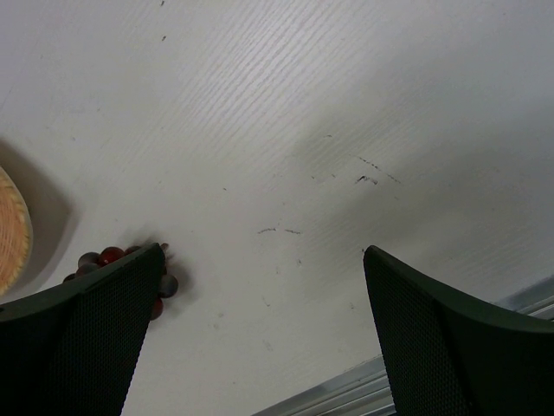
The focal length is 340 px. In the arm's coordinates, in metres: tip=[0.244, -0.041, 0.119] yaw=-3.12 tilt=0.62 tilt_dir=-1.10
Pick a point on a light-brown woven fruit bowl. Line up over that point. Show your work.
Light-brown woven fruit bowl: at (14, 251)
Spot straight below the gripper: (313, 189)
Error right in the picture ≈ -0.301 m
Error up in the picture ≈ -0.087 m
Picture right, in the arm's axes = (cos(yaw), sin(yaw)) = (cos(-3.12), sin(-3.12)) = (-1.000, -0.022)
Picture up, in the arm's axes = (-sin(yaw), cos(yaw)) = (0.022, -1.000)
Move = error right × picture right + error up × picture up = -0.301 × (-1.000, -0.022) + (-0.087) × (0.022, -1.000) = (0.299, 0.094) m
New position = tip + move = (0.244, -0.041) + (0.299, 0.094) = (0.543, 0.053) m
Length of the move = √(0.299² + 0.094²) = 0.313 m
Lined up already (within 0.02 m)? 0.313 ≥ 0.02, so no
